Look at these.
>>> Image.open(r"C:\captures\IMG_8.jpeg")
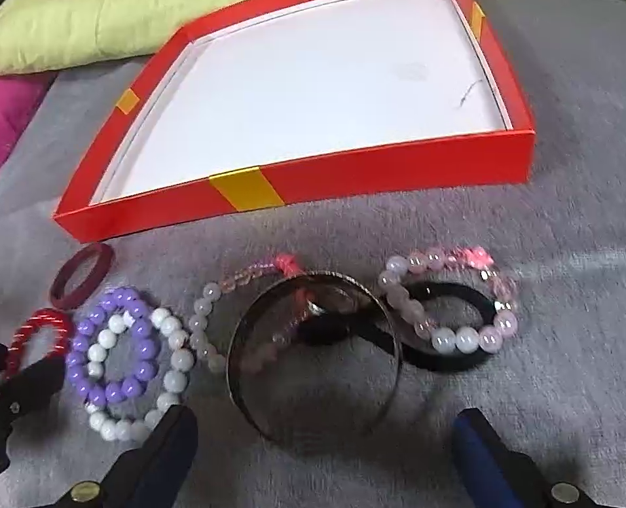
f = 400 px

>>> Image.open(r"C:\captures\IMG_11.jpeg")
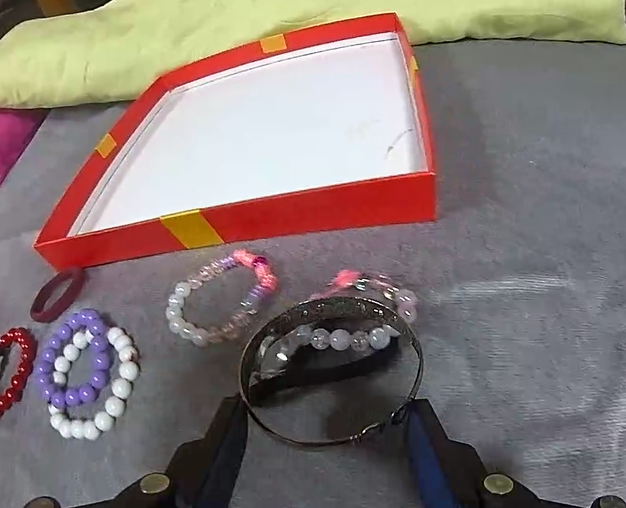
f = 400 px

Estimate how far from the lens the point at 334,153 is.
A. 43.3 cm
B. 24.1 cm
B.
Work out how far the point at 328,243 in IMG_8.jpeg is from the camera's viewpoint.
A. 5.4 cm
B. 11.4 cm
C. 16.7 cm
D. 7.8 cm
C.
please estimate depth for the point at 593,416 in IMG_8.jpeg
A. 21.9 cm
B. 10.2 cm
B.
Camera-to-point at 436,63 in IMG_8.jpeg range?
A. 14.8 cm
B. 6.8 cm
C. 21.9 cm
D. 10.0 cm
C.
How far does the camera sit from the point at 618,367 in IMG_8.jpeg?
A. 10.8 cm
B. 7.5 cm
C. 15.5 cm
A.
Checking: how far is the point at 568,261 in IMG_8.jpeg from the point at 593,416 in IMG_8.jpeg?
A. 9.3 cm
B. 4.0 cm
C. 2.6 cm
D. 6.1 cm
D.
